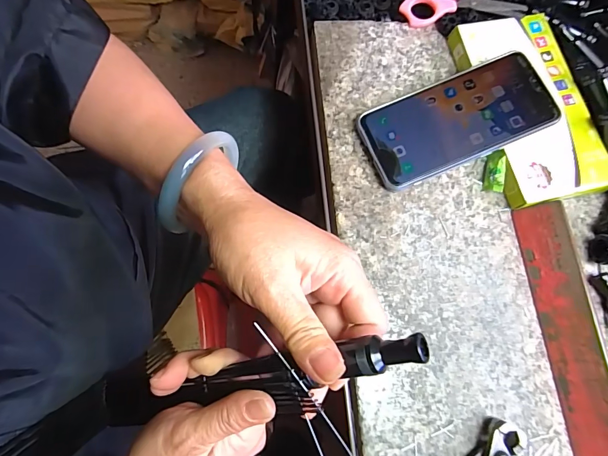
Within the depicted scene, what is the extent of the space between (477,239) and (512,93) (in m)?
0.13

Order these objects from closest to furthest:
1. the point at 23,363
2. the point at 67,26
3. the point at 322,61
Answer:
the point at 23,363
the point at 67,26
the point at 322,61

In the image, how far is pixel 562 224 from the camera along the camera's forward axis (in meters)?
0.29

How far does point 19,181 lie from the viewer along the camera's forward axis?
0.22 metres

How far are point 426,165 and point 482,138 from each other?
53 mm

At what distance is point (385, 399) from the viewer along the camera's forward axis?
0.27 m

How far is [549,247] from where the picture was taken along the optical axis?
299 mm

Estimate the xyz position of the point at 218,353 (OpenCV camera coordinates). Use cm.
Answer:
(-5.2, 7.6, 22.4)

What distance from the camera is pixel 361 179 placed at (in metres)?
0.31

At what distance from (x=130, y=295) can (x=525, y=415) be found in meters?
0.35

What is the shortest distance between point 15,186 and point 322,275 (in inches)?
7.31

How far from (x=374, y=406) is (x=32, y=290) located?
234mm

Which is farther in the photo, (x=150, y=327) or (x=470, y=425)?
(x=150, y=327)

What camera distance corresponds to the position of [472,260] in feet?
1.00

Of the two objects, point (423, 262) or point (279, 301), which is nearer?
point (279, 301)

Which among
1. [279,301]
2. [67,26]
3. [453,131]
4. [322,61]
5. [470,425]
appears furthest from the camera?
[322,61]

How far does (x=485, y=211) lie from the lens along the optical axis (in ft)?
1.04

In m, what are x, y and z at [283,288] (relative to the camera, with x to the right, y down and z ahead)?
(-0.010, 0.029, 0.176)

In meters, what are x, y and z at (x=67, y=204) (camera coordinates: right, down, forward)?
(-0.156, -0.016, 0.243)

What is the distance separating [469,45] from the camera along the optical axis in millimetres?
339

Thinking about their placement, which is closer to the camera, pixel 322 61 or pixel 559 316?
pixel 559 316

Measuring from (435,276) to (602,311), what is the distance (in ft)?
0.47

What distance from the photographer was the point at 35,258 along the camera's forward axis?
0.700 ft
